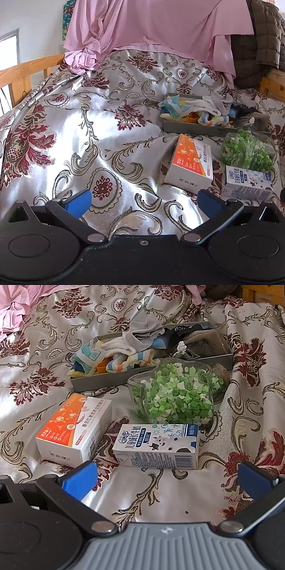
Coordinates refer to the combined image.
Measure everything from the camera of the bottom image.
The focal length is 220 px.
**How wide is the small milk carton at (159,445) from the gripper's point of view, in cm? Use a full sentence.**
Width-wise, the small milk carton at (159,445) comes in at 6 cm.

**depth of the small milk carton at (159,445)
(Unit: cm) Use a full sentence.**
From the viewpoint of this photo, the small milk carton at (159,445) is 28 cm away.

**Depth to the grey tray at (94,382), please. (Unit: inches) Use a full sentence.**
The z-distance from the camera to the grey tray at (94,382) is 18 in.

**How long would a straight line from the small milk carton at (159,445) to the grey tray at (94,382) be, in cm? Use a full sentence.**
The estimated distance from the grey tray at (94,382) to the small milk carton at (159,445) is 25 cm.

